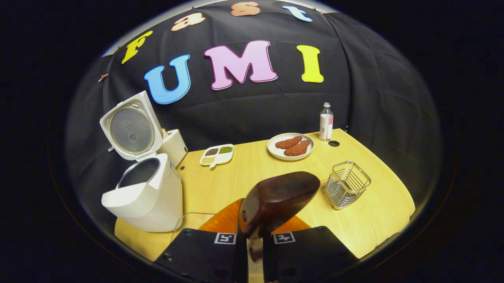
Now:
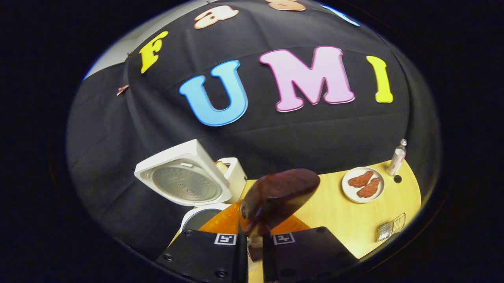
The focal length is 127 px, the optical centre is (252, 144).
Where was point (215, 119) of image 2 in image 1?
[166, 98]
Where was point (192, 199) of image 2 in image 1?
[134, 150]
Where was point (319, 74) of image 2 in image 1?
[246, 61]
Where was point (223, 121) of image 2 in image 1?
[170, 100]
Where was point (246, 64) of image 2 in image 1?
[194, 57]
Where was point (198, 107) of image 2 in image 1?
[154, 89]
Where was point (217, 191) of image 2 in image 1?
[151, 136]
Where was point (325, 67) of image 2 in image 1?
[252, 56]
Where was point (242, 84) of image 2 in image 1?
[189, 71]
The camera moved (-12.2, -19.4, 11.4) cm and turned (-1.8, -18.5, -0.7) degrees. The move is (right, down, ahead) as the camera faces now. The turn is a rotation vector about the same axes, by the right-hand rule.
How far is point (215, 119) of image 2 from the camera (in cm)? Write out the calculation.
Same point in image 1: (166, 98)
Lens distortion: too large to triangulate
Depth ≈ 56.9 cm
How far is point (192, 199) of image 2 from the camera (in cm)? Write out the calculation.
Same point in image 1: (134, 150)
Lens distortion: too large to triangulate
Depth ≈ 35.3 cm
